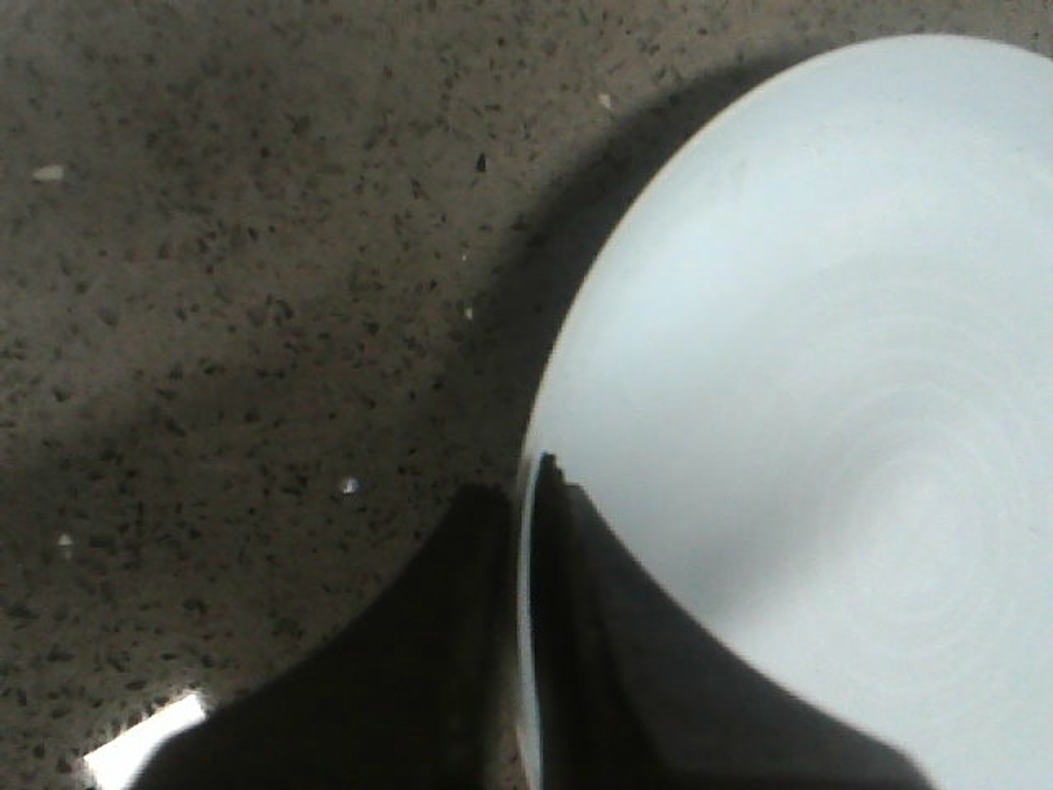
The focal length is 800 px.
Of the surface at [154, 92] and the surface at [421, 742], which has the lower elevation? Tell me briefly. The one that's lower is the surface at [154, 92].
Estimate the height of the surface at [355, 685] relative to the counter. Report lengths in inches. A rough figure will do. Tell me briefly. Relative to the counter, the height of the surface at [355, 685] is 3 inches.
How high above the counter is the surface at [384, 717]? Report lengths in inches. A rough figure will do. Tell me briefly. Measured up from the counter, the surface at [384, 717] is at 3 inches.
